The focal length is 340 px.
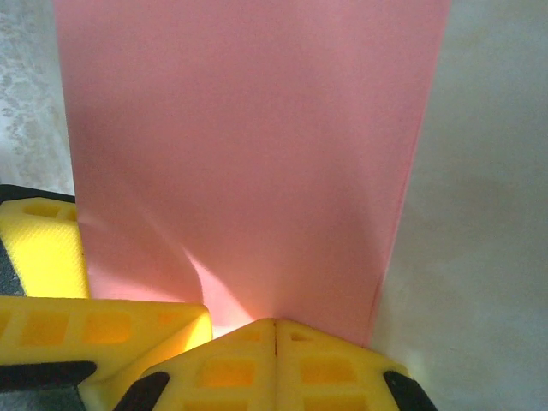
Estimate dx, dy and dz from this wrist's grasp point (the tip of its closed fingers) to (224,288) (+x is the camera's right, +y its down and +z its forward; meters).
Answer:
(-0.016, -0.011, 0.009)

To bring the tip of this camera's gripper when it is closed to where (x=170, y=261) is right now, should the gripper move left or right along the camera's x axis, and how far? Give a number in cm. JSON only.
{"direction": "left", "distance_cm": 3.3}

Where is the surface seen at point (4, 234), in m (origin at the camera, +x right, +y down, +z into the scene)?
(-0.086, 0.008, 0.107)

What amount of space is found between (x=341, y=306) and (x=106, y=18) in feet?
0.293

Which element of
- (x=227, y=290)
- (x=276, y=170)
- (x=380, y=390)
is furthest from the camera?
(x=227, y=290)

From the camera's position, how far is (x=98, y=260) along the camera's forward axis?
115 millimetres

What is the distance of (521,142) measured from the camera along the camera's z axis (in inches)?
1.71

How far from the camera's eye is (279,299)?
9.0 centimetres

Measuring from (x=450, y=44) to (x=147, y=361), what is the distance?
0.260ft

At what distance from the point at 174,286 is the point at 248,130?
0.060 metres

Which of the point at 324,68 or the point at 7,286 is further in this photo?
the point at 7,286

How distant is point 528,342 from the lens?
5.0 centimetres

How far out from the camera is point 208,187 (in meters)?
0.092

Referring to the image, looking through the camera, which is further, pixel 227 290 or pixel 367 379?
pixel 227 290

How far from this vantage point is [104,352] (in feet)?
0.223

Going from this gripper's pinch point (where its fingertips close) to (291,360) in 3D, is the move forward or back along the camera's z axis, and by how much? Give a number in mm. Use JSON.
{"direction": "back", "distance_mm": 26}

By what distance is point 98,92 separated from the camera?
9.0 centimetres

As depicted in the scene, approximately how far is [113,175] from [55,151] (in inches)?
6.09

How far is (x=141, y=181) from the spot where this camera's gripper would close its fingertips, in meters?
0.058

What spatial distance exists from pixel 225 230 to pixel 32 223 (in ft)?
0.218

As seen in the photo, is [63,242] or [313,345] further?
[63,242]

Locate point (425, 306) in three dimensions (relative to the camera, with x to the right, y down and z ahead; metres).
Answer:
(0.027, 0.017, 0.060)

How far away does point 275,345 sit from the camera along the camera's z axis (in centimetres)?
7.4

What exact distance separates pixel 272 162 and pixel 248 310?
4.7 centimetres

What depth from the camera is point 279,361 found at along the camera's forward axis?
0.067 meters

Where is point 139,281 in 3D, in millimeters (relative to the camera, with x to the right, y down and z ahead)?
(-45, 24, 113)

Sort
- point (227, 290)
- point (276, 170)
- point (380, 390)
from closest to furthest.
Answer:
point (380, 390), point (276, 170), point (227, 290)
